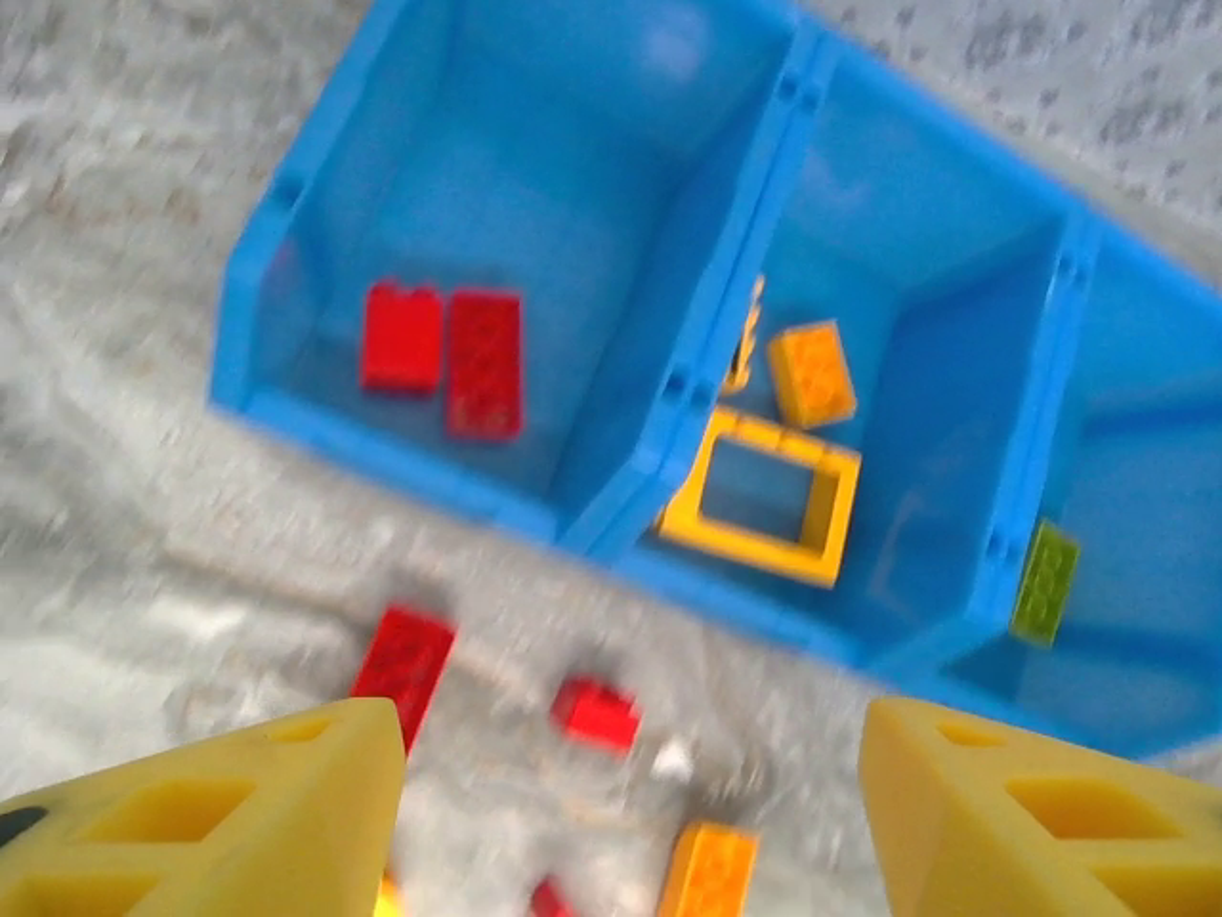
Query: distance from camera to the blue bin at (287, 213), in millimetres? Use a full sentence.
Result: From where the picture was taken, the blue bin at (287, 213) is about 230 millimetres away.
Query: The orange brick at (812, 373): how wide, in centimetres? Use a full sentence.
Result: Side to side, the width of the orange brick at (812, 373) is about 4.0 centimetres.
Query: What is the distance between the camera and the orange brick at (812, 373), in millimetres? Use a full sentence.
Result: Along the camera's viewing axis, the orange brick at (812, 373) is 391 millimetres out.
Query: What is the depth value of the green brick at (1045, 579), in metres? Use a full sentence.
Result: The green brick at (1045, 579) lies at roughly 0.428 metres from the camera.
